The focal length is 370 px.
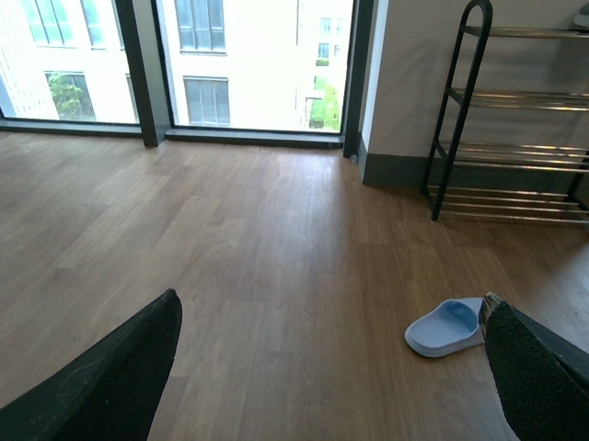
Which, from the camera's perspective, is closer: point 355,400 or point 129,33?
point 355,400

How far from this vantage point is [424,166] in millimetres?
1247

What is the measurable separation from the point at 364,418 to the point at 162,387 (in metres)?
0.586

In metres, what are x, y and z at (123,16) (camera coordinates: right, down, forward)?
(-0.640, -0.784, 1.368)

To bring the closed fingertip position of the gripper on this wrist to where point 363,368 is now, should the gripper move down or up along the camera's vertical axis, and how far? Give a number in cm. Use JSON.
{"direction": "down", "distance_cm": 23.9}

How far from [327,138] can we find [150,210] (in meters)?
0.842

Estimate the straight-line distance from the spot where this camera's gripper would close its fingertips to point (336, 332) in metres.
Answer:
0.665

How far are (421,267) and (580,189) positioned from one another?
0.739 meters

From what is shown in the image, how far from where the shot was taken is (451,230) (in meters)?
1.035

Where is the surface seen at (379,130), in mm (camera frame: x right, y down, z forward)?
(281, -314, 1208)

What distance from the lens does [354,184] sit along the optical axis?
126.7 centimetres

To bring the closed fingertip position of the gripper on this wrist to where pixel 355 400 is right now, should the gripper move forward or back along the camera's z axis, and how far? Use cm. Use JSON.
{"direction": "forward", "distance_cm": 51.3}

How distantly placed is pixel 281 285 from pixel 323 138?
3.106ft

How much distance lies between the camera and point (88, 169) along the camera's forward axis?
1.353m

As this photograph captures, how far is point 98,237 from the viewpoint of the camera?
993mm

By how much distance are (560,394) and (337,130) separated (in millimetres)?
1728

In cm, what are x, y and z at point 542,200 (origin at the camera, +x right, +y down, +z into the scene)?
(81.4, -8.1, 119.4)

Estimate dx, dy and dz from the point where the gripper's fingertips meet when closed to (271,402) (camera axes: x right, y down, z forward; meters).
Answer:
(-0.047, 0.274, 0.507)

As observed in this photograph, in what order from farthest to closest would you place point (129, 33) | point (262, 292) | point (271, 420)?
point (129, 33) > point (262, 292) > point (271, 420)

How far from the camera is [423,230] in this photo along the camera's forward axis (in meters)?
1.036

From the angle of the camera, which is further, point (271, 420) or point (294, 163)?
point (294, 163)

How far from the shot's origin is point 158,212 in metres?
1.105

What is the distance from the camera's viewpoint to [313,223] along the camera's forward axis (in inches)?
41.77

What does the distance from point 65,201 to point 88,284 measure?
1.479ft

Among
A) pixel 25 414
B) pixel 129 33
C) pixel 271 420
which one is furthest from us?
pixel 129 33

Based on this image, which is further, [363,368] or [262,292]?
[262,292]

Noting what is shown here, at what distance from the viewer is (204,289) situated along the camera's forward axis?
2.723 ft
